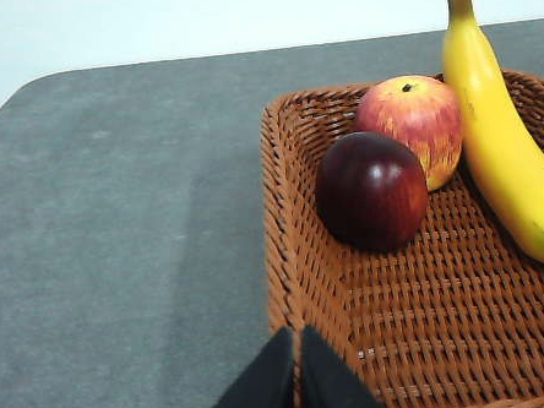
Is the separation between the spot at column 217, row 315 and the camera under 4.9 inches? no
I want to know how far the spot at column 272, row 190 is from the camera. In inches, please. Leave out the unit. 11.5
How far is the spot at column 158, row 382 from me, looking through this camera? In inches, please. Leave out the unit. 10.6
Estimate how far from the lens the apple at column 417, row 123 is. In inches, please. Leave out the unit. 12.9
